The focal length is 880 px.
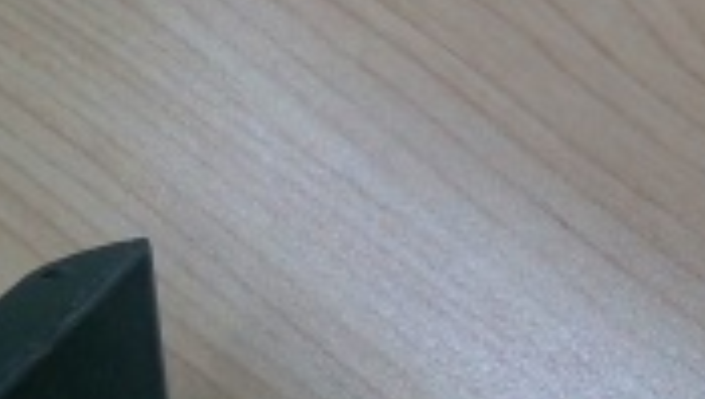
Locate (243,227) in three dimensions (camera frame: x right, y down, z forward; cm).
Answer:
(-1.4, 0.4, 11.6)

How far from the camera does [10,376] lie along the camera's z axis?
0.224 ft

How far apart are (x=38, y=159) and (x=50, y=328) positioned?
5.5cm

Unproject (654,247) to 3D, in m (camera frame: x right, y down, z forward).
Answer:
(0.039, 0.006, 0.108)

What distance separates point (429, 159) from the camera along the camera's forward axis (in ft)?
0.39

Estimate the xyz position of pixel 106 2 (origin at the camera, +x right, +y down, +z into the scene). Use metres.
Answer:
(-0.036, -0.029, 0.138)

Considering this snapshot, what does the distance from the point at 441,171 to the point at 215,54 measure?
3.8cm

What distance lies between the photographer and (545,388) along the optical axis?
0.329 ft

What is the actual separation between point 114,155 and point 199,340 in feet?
0.10

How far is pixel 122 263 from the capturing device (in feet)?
0.28

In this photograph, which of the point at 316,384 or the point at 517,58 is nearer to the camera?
the point at 316,384

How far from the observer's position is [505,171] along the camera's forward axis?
0.12m

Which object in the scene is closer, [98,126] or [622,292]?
[622,292]

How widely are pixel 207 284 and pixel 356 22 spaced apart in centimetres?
4.5

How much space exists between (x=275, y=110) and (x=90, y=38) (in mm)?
31

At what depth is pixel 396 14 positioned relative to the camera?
0.13m

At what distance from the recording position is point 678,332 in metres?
0.10

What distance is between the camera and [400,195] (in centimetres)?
11.5

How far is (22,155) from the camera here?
0.12 m

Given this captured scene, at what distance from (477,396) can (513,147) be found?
0.115ft
